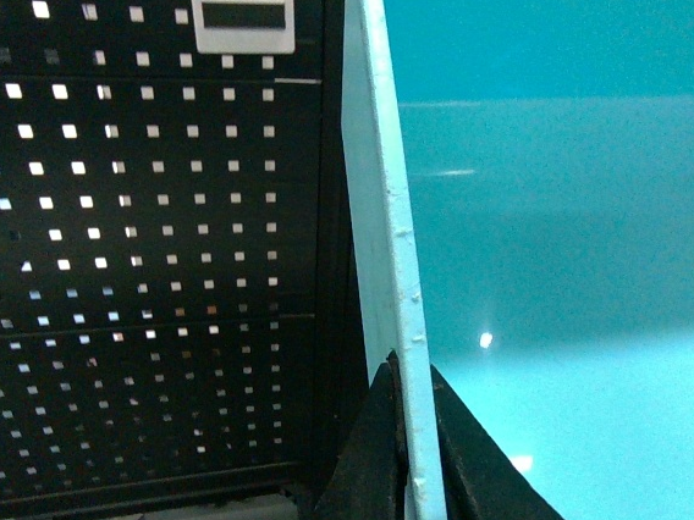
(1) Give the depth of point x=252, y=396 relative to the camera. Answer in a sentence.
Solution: The camera sees point x=252, y=396 at a depth of 0.686 m.
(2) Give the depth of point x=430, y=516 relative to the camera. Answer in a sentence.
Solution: The camera sees point x=430, y=516 at a depth of 0.071 m.
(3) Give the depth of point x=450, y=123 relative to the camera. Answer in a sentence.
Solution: The camera sees point x=450, y=123 at a depth of 0.177 m.
